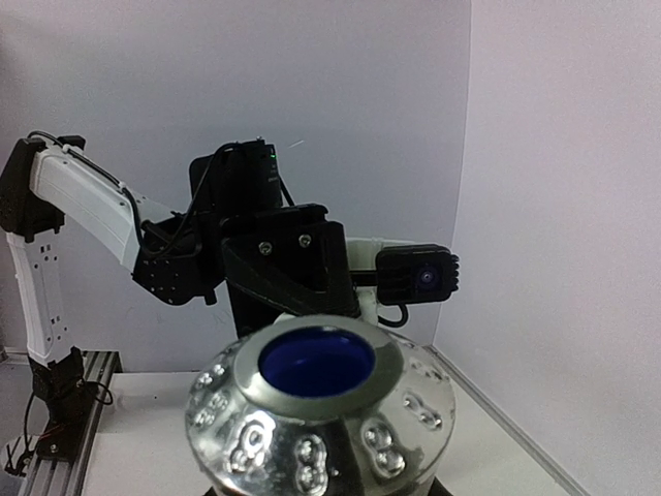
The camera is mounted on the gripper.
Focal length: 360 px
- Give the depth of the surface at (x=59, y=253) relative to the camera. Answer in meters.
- 0.557 meters
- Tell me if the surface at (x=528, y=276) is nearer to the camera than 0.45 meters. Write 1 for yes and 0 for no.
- 0
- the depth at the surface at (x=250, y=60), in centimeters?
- 55.9 centimeters
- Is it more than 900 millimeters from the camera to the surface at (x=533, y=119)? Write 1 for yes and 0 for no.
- 0
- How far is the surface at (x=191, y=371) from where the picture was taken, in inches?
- 27.2 inches
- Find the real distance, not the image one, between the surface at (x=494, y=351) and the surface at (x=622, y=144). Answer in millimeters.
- 467 millimeters
